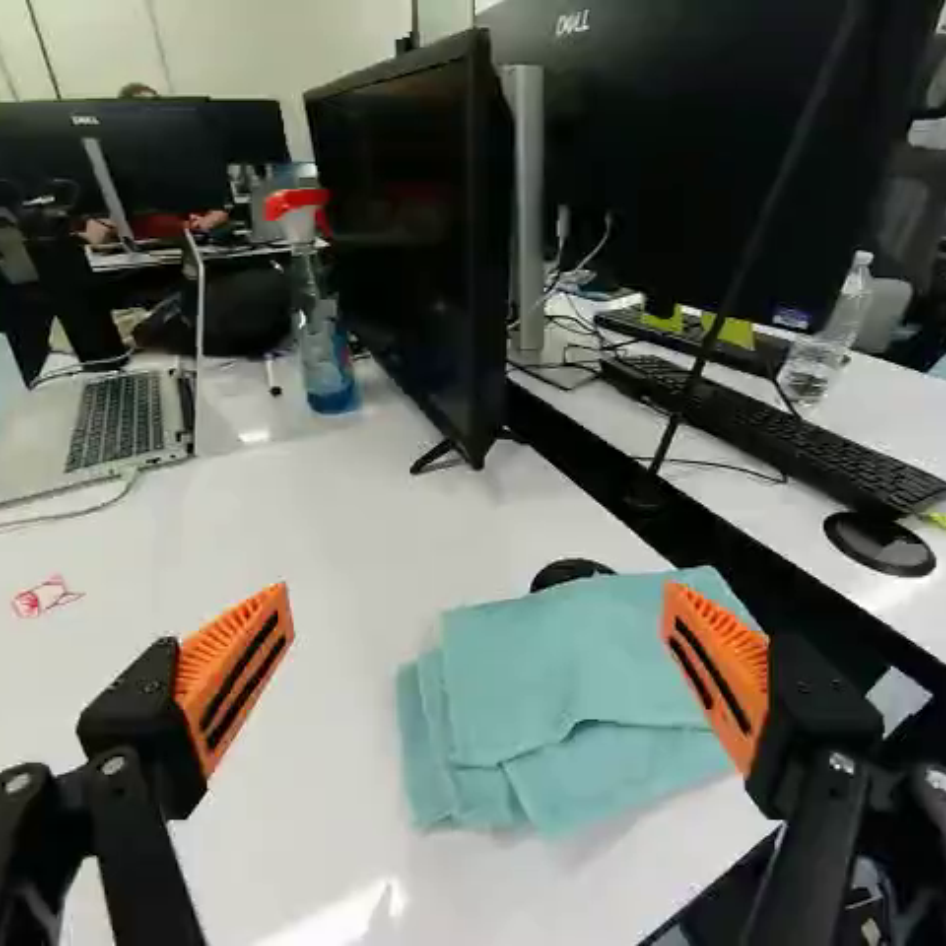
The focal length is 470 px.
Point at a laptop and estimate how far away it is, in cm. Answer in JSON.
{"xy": [85, 428], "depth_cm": 61.1}
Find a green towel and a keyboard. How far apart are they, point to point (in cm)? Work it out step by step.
Green towel: at (554, 688), depth ≈ 29.6 cm
Keyboard: at (121, 408), depth ≈ 65.6 cm
Gap across the image ≈ 59.2 cm
Depth gap = 65.6 - 29.6 = 36.0 cm
Straight-line distance = sqrt(gap across the image^2 + depth gap^2) = sqrt(59.2^2 + 36.0^2) = 69.3 cm
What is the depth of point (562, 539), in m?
0.459
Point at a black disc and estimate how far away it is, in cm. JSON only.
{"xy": [878, 542], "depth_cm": 43.8}
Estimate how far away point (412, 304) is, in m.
0.512
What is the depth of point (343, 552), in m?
0.443
